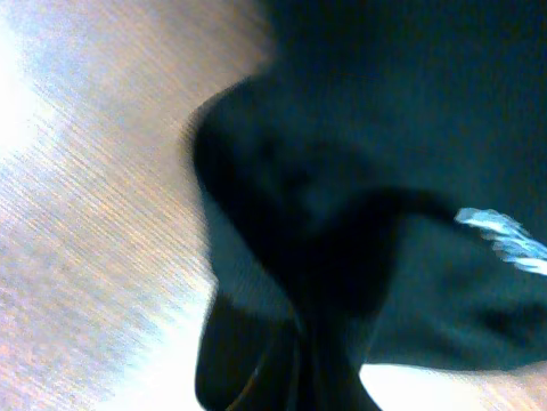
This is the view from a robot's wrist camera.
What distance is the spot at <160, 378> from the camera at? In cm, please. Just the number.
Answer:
16.9
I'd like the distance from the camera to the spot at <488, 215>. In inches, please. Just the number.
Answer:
5.7
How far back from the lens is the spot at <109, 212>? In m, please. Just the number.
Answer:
0.149
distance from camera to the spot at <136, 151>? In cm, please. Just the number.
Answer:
14.3
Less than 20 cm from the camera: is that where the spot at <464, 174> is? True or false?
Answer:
true
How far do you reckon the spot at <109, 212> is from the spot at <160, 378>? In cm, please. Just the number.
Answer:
7.8
